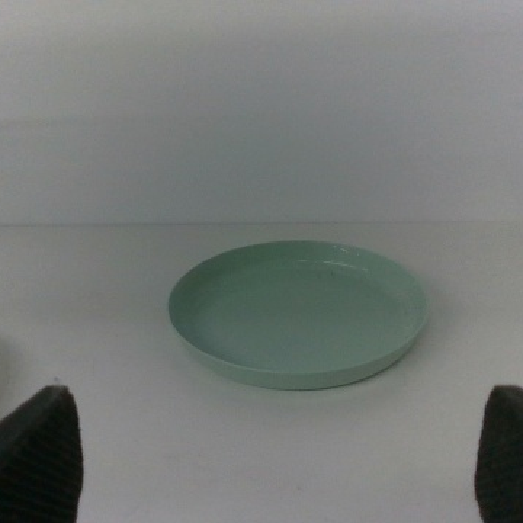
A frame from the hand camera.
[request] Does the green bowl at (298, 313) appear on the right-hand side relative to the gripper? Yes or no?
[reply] yes
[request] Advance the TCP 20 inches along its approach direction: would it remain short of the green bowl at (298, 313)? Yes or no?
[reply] no
